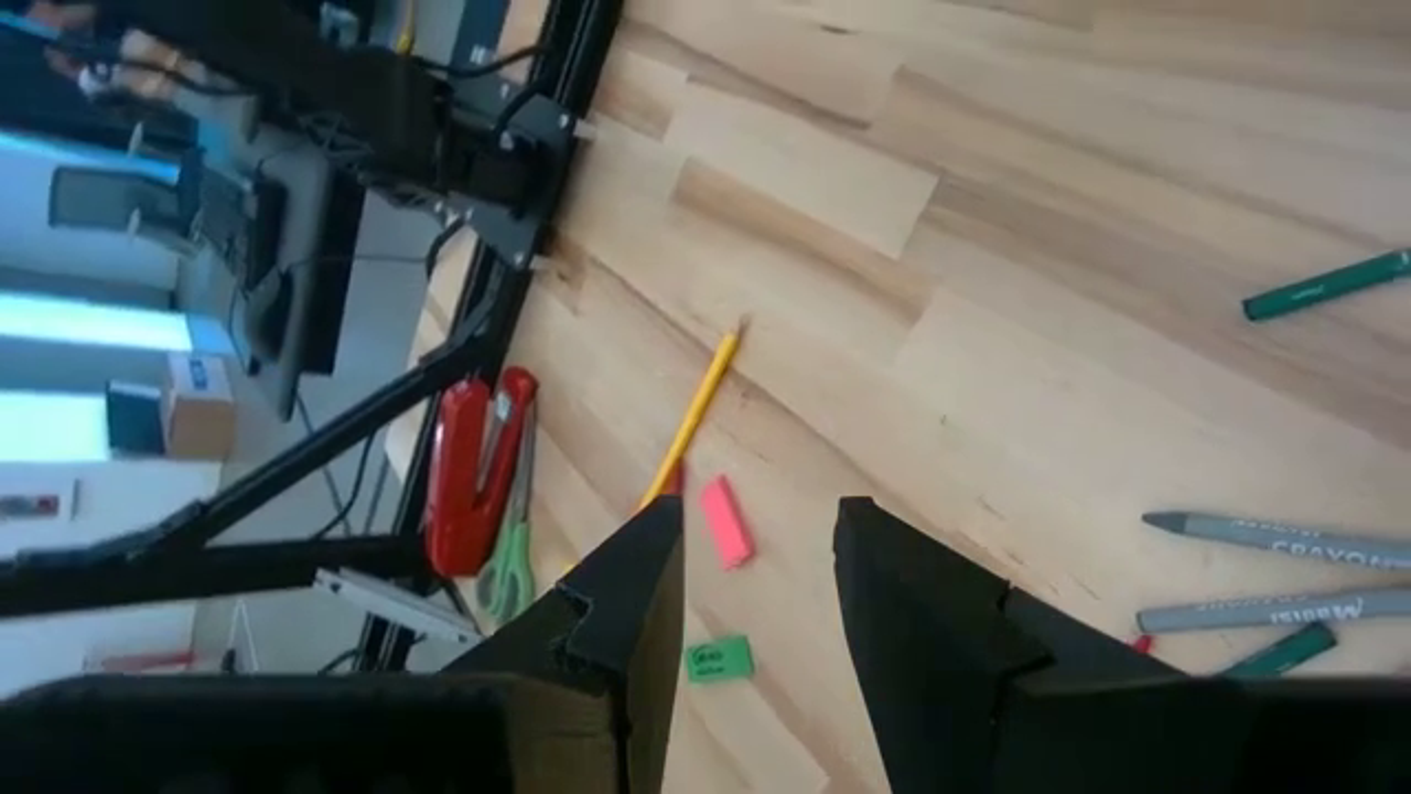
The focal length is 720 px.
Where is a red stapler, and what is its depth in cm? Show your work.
Position in the image: (481, 420)
Opposite edges: (442, 573), (490, 392)
Span in the image = sqrt((490 - 442)^2 + (573 - 392)^2) = 187 px
Actual span: about 15.6 cm
Depth = focal length * actual span / span in the image = 720 * 15.6 / 187 = 60.1 cm
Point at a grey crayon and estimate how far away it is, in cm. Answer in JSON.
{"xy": [1301, 541], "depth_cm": 22.4}
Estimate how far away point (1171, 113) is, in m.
0.259
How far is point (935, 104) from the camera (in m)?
0.329
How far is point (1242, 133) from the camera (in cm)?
24.3
